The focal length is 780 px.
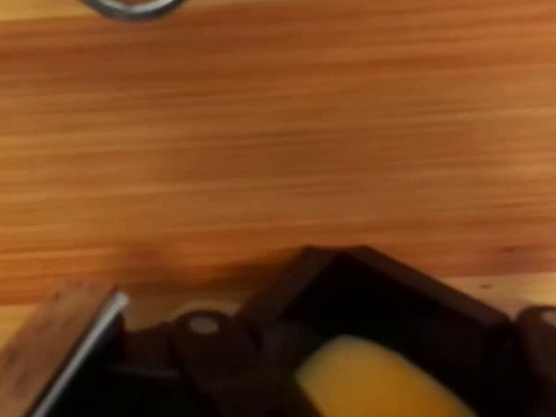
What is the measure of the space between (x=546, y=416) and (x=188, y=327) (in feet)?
0.171

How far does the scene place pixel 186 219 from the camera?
15.1 cm

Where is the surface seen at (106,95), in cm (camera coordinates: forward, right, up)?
(13.9, -3.1, 2.0)

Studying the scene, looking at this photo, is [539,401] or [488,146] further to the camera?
[488,146]

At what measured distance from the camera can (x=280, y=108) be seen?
142 millimetres

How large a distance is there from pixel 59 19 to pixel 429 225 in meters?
0.079

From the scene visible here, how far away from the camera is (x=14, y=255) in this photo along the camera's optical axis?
152mm

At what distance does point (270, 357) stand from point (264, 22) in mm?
57

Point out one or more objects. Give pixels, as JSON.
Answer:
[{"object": "orange plushy", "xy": [392, 402]}]

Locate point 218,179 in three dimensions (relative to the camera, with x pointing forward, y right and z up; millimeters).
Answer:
(148, -11, 5)

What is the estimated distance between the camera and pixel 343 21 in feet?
0.443

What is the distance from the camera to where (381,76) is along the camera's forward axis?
14.0 centimetres

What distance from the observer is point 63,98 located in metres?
0.139

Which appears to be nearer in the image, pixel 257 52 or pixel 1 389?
pixel 1 389

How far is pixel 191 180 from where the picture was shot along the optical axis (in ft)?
0.483

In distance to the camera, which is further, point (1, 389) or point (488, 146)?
point (488, 146)

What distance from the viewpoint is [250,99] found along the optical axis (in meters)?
0.141
